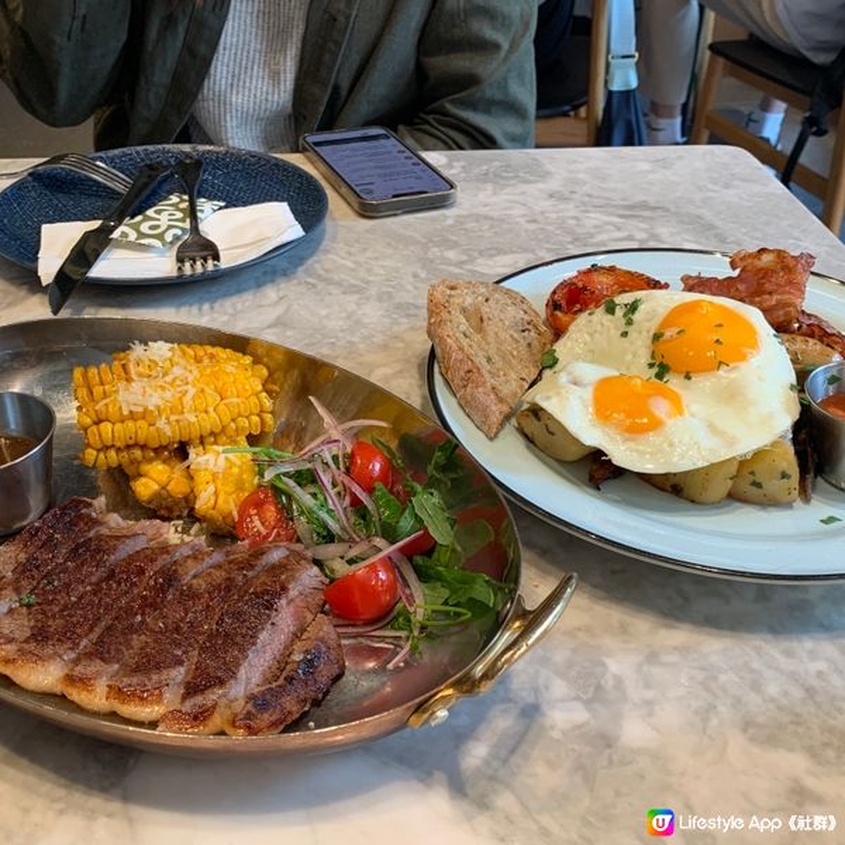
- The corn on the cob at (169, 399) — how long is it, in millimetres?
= 94
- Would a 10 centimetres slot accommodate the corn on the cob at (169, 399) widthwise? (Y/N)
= Y
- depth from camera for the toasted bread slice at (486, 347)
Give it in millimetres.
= 757
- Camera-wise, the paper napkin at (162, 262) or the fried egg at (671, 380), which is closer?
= fried egg
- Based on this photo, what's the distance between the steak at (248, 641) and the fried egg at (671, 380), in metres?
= 0.264
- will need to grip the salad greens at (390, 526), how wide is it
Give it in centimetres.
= 10.0
